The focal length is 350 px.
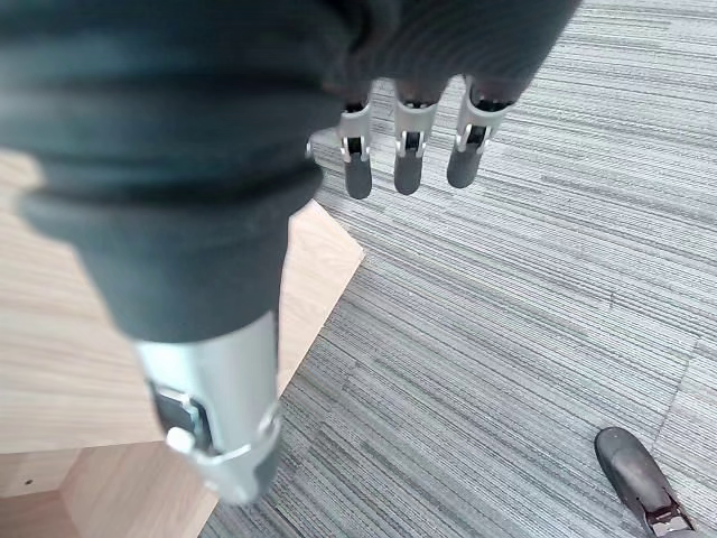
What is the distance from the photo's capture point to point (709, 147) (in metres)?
0.592

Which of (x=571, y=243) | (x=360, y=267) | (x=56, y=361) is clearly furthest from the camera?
(x=360, y=267)

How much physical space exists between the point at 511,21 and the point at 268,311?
0.243 feet

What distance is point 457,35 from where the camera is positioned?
6.5 centimetres

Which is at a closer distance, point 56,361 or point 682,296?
point 56,361

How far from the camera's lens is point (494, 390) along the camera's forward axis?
0.569 meters

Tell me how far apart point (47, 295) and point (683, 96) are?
1.001 m

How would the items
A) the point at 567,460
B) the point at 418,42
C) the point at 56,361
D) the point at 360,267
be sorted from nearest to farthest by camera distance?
the point at 418,42, the point at 56,361, the point at 567,460, the point at 360,267

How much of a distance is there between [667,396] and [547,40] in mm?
630

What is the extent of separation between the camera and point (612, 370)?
1.729 ft

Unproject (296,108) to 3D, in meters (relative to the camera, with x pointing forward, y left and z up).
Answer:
(0.058, 0.007, 0.029)

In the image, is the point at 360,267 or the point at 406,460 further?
the point at 360,267

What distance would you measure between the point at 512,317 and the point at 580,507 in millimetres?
278

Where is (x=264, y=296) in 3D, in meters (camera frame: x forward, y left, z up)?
(0.078, 0.017, -0.002)

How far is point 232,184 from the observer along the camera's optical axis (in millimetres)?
59

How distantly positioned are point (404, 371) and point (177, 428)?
0.571 metres

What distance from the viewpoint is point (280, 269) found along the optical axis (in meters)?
0.083

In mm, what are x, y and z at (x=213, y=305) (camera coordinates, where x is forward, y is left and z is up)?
(69, 25, -4)

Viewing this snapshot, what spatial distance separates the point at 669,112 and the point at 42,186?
0.919m

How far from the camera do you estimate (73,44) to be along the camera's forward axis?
43mm

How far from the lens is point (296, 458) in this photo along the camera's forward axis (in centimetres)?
63.7

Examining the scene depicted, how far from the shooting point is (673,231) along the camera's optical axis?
564 millimetres

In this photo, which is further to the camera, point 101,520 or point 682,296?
point 101,520
